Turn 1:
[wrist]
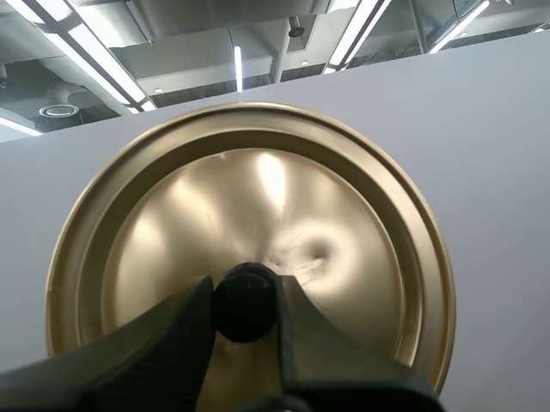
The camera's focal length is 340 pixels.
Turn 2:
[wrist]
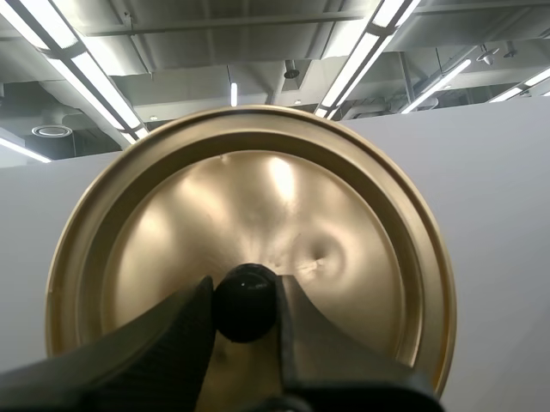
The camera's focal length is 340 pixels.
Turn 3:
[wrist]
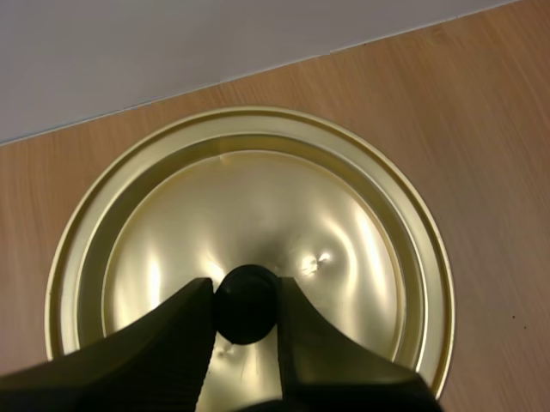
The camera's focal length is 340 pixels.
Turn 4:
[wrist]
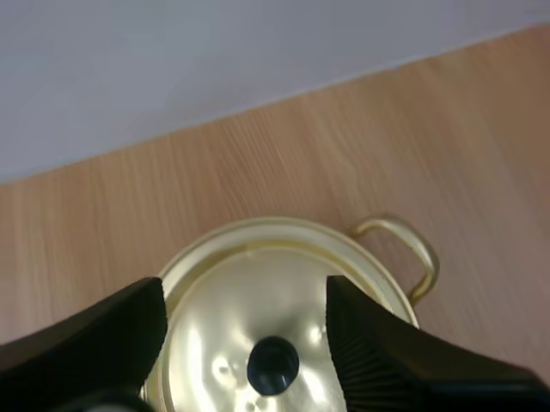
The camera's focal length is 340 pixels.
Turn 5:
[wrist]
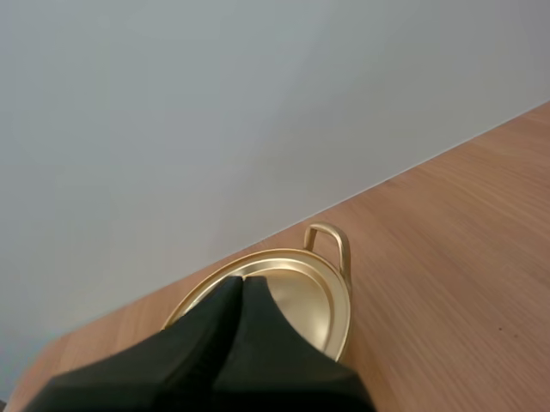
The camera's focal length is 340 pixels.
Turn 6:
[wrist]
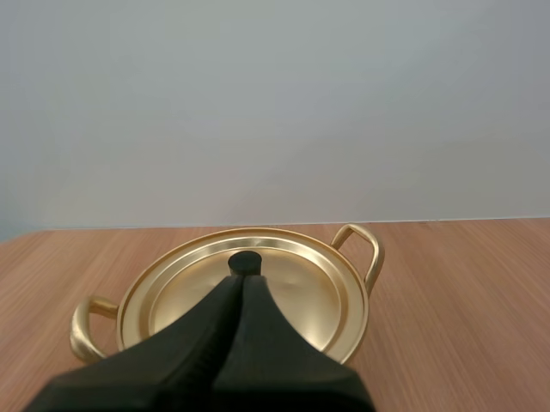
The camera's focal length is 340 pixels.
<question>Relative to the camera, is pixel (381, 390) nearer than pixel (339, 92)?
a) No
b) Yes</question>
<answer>b) Yes</answer>
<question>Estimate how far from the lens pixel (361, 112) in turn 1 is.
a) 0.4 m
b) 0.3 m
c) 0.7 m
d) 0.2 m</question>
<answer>a) 0.4 m</answer>
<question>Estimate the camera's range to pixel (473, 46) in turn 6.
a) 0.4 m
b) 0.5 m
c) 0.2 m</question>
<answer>a) 0.4 m</answer>
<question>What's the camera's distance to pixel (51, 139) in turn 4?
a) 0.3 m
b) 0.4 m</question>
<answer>a) 0.3 m</answer>
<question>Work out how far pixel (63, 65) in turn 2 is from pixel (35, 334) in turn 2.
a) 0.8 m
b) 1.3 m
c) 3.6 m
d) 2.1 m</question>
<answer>d) 2.1 m</answer>
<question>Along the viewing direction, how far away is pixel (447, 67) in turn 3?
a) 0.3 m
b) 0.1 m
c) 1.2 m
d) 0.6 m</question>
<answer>a) 0.3 m</answer>
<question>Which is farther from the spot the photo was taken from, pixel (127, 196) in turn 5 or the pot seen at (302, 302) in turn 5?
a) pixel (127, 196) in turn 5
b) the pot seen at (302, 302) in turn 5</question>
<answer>a) pixel (127, 196) in turn 5</answer>
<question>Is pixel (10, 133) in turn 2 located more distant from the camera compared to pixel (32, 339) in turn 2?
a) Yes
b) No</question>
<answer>a) Yes</answer>
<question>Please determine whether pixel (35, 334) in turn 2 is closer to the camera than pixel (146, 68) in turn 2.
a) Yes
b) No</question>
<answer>a) Yes</answer>
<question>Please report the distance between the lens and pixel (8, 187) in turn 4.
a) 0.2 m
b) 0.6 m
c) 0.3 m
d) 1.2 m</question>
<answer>c) 0.3 m</answer>
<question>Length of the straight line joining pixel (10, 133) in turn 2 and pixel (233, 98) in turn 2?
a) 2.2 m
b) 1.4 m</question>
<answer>a) 2.2 m</answer>
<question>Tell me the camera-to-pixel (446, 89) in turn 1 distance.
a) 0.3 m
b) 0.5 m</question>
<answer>b) 0.5 m</answer>
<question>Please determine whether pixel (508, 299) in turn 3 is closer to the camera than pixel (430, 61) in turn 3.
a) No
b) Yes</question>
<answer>b) Yes</answer>
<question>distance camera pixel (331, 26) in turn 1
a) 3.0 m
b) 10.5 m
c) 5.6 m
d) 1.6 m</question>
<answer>a) 3.0 m</answer>
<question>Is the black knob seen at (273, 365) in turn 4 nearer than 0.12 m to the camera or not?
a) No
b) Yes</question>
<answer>a) No</answer>
